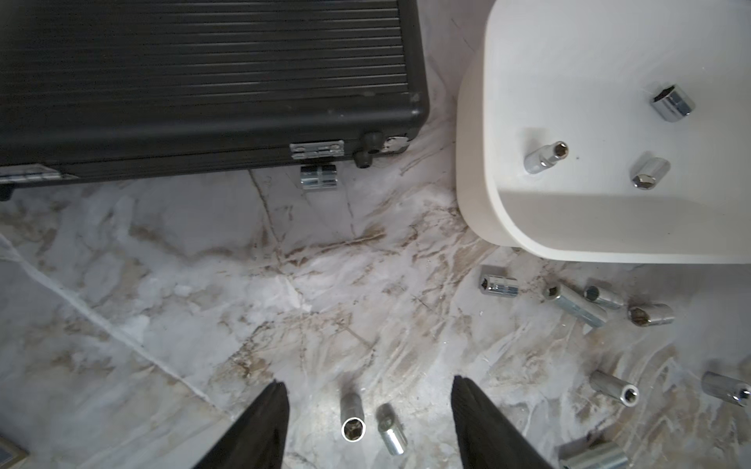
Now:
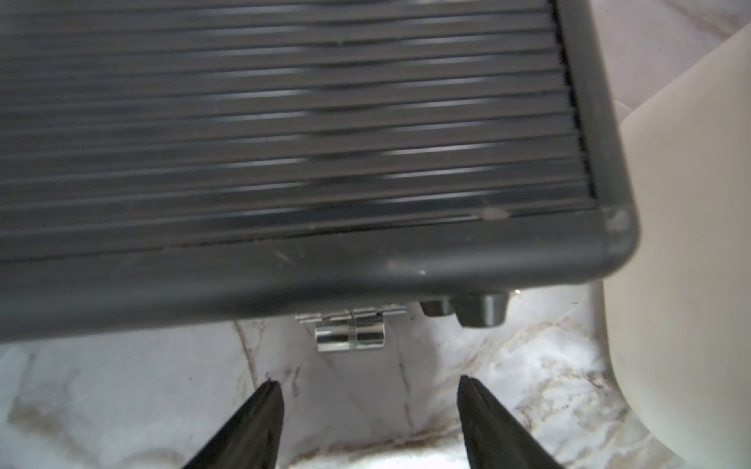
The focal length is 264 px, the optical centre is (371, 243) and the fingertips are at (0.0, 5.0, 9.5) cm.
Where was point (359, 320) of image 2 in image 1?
[322, 161]
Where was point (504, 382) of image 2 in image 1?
[404, 212]
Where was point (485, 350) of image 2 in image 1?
[393, 197]
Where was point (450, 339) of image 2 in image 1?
[374, 190]
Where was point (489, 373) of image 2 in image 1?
[395, 208]
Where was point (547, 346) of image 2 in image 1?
[427, 194]
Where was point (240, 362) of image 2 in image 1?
[259, 202]
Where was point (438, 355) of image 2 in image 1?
[368, 199]
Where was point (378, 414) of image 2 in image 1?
[336, 229]
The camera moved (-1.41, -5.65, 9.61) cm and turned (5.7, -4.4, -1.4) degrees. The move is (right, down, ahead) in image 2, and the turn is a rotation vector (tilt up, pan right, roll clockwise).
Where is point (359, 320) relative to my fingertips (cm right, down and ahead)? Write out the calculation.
In image 1: (322, 161)
Lens distortion: small, but non-square pixels can throw off triangulation
Depth: about 10.3 cm
Right of the camera: about -0.5 cm
Down from the camera: about 2.8 cm
From the fingertips = (right, down, depth) - fingertips = (-0.5, 2.8, 10.3) - (0.0, 5.0, 9.5) = (-0.5, -2.2, 0.8) cm
Is that point where the fingertips would close? no
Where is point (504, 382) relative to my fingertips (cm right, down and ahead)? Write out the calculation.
In image 1: (404, 212)
Lens distortion: small, but non-square pixels can throw off triangulation
Depth: about 11.2 cm
Right of the camera: about 5.7 cm
Down from the camera: about 5.5 cm
From the fingertips = (right, down, depth) - fingertips = (5.7, 5.5, 11.2) - (0.0, 5.0, 9.5) = (5.7, 0.5, 1.7) cm
Is that point where the fingertips would close? no
